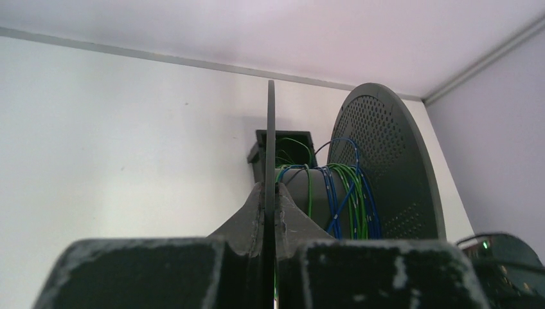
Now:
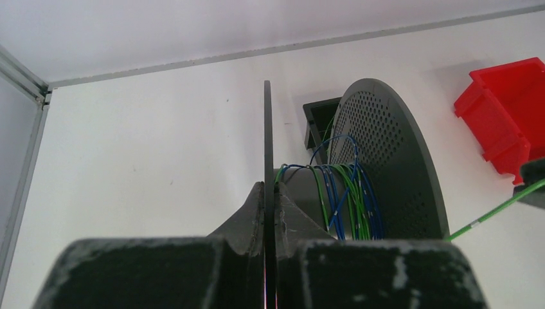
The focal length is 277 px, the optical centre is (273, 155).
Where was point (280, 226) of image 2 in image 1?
on the gripper
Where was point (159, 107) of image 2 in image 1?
[115, 91]
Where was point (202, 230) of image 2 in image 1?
[147, 218]
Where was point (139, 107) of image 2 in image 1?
[93, 86]
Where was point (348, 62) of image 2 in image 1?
[289, 99]
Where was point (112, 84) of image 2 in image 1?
[62, 51]
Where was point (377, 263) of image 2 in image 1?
on the gripper
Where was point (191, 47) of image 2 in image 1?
[158, 42]
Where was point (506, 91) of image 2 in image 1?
hidden
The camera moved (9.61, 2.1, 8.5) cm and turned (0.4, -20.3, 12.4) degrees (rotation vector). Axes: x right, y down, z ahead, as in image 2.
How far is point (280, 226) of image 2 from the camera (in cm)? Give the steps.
In image 1: it moves with the camera, so can't triangulate
Estimated depth ≈ 8.8 cm
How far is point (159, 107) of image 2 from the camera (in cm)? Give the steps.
In image 1: (115, 91)
Lens distortion: small
Corrected for the turn = (115, 91) rotated by (-0.4, 20.3, -12.4) degrees = (218, 122)
Shift in x = 218 − 159 = 59 px
Pixels from centre = 218 − 273 = -55 px
Depth = (focal length × move right − pixels from centre × move ahead) ÷ shift = (277 × 9.61 − (-55) × 8.5) ÷ 59 = (2661.97 − (-467.5)) ÷ 59 = 3129.47 ÷ 59 = 53.0 cm
